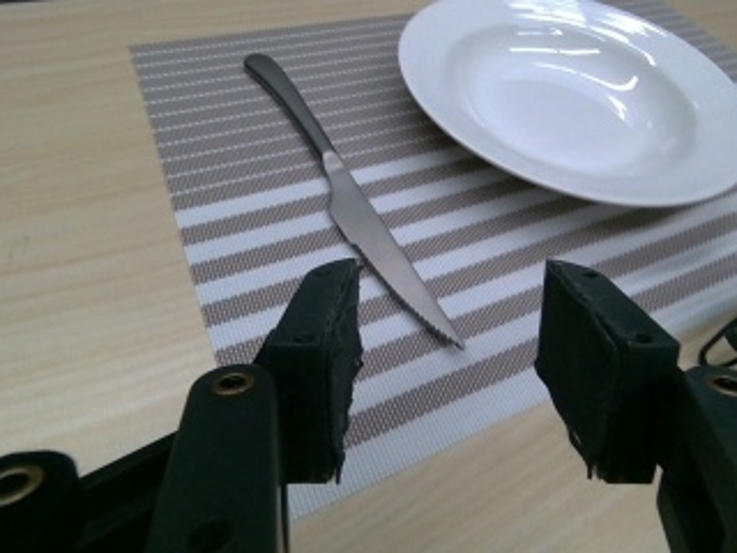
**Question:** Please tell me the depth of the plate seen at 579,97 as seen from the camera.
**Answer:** About 12.5 inches

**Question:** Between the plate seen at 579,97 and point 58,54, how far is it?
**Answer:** About 12.8 inches

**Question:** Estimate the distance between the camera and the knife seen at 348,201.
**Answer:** About 10.0 inches

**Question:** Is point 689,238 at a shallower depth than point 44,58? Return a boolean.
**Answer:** True

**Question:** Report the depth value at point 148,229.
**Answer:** About 9.4 inches

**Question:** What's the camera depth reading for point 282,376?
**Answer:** About 3.3 inches

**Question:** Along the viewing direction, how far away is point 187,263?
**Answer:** About 9.0 inches

